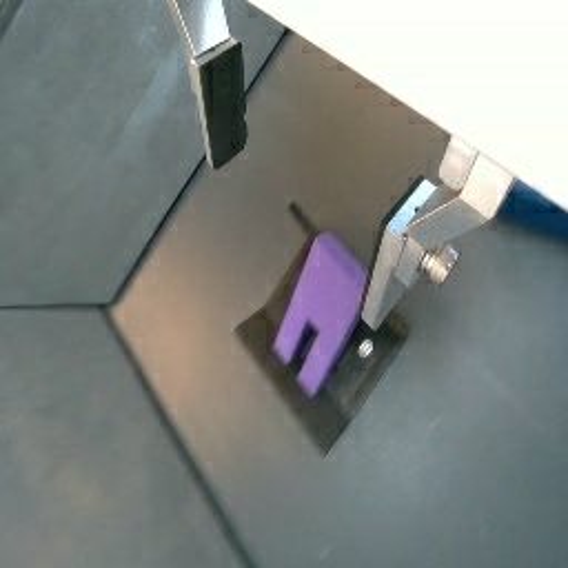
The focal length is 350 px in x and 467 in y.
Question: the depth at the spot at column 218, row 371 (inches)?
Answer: 14.7 in

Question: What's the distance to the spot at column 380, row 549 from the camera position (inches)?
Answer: 11.8 in

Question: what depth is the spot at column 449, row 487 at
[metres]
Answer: 0.288 m

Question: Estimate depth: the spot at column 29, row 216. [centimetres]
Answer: 38.4 cm

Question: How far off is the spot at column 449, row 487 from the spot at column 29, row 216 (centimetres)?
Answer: 47.0 cm

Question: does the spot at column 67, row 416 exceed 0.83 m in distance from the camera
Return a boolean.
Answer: false

